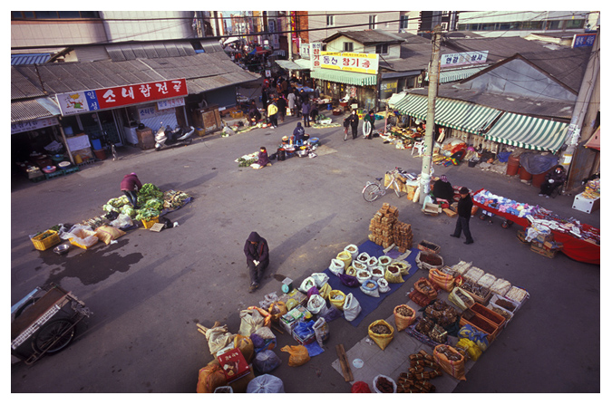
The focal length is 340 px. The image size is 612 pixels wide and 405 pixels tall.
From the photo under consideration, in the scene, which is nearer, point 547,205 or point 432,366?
point 432,366

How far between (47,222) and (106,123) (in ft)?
32.8

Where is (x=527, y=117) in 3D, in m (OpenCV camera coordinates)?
(9.85, -3.80, 14.95)

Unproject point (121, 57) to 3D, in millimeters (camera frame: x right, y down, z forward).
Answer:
(-12810, -10047, 23250)

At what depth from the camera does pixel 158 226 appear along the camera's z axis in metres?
12.4

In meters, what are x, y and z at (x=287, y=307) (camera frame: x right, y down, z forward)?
(-0.45, 2.62, 8.37)

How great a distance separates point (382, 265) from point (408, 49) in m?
27.5

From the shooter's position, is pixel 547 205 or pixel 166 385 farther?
pixel 547 205

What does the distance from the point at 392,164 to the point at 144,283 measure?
12.6m

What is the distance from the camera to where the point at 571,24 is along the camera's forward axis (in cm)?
4331

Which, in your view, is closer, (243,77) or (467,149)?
(467,149)

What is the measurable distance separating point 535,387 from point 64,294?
1030 centimetres

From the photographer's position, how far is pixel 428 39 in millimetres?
35625

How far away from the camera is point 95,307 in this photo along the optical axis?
8938 mm

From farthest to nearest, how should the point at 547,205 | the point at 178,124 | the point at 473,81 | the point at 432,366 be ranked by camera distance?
the point at 178,124
the point at 473,81
the point at 547,205
the point at 432,366

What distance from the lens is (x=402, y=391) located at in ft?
20.8

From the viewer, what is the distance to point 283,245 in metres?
11.2

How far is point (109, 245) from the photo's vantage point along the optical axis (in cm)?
1164

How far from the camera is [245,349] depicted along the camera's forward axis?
7.04 m

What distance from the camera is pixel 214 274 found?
9984 mm

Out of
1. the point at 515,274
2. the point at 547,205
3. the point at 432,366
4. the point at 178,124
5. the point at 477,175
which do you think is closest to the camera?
the point at 432,366

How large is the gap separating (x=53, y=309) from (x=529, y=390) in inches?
395

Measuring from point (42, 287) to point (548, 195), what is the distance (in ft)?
56.5
